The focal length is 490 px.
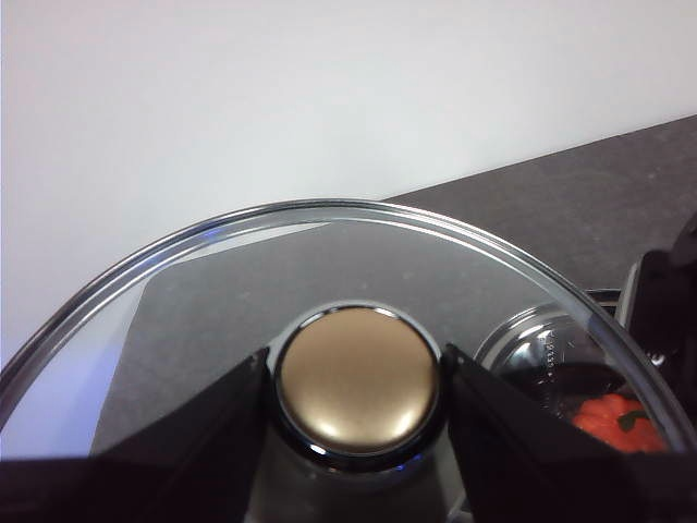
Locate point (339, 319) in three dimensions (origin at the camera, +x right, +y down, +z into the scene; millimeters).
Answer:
(-4, 14, 118)

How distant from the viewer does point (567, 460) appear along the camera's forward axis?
74 millimetres

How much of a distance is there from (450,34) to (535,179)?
276mm

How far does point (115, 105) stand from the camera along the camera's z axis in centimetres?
71.6

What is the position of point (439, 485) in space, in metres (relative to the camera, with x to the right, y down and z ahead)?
(0.021, 0.057, 0.128)

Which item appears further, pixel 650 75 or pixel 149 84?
pixel 650 75

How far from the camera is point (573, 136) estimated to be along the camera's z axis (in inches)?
33.01

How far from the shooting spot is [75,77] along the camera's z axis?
686 millimetres

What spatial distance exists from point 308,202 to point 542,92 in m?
0.693

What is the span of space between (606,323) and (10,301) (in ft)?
3.331

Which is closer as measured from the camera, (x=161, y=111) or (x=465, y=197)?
(x=161, y=111)

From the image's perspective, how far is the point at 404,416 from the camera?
0.103 meters

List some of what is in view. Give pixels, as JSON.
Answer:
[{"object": "glass lid", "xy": [196, 317]}]

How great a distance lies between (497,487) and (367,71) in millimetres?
717

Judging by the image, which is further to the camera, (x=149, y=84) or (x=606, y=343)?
(x=149, y=84)

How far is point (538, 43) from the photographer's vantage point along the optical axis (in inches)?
28.84

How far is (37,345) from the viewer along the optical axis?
16.7cm

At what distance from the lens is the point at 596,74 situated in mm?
770
